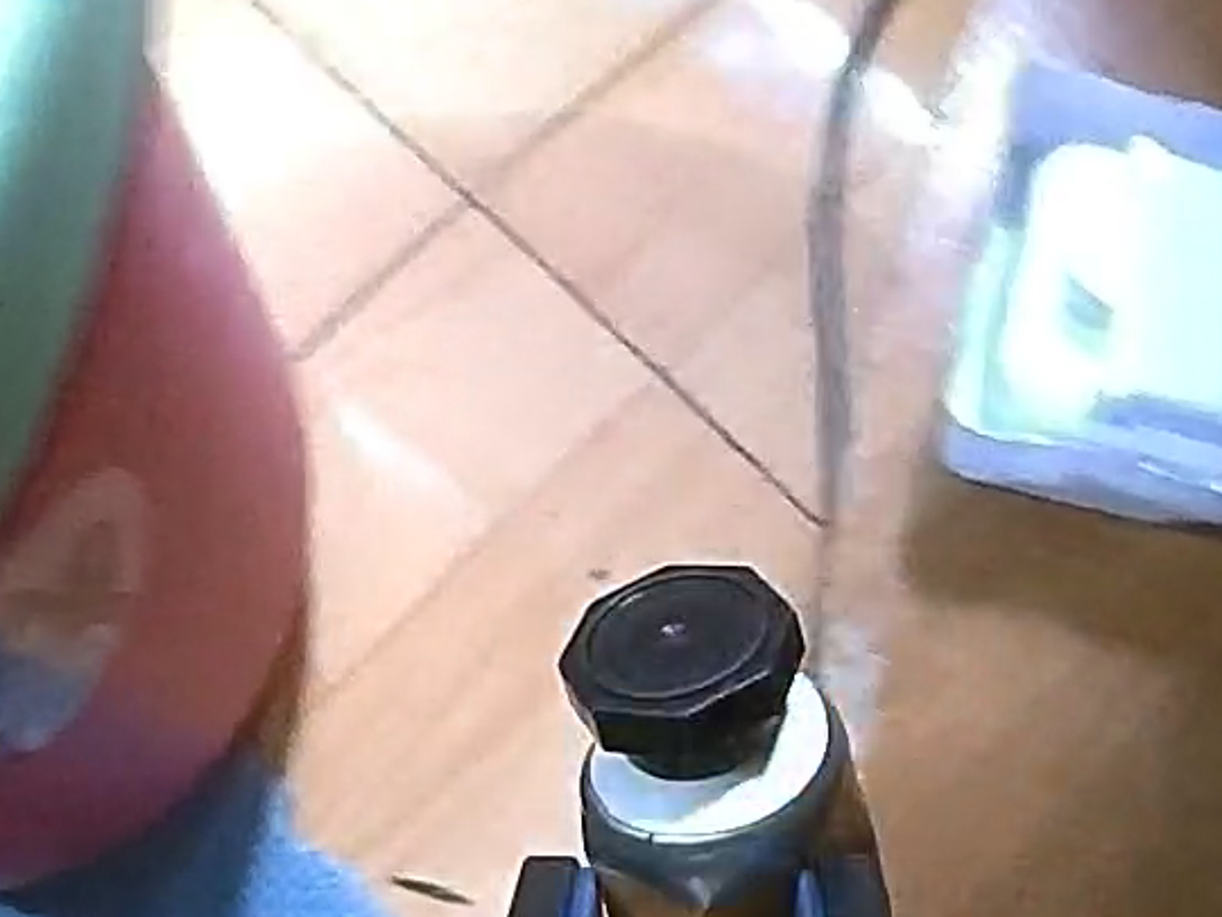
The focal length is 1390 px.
### To pick up the black cap, how wide is it across? No need to be exact.
Approx. 2 centimetres

